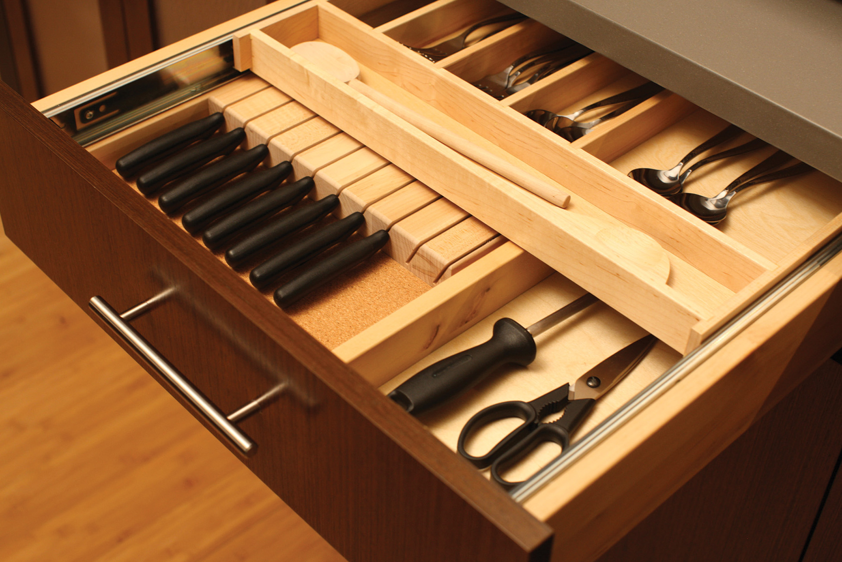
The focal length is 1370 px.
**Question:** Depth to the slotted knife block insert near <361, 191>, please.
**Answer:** Looks like 51.1 in.

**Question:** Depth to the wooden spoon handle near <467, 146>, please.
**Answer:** Looks like 50.6 in.

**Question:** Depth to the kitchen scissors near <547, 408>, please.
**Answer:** Looks like 45.4 in.

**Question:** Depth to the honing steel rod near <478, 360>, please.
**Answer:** Looks like 45.6 in.

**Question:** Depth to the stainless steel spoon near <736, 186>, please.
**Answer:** Looks like 51.7 in.

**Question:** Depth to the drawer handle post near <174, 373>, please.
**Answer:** Looks like 44.8 in.

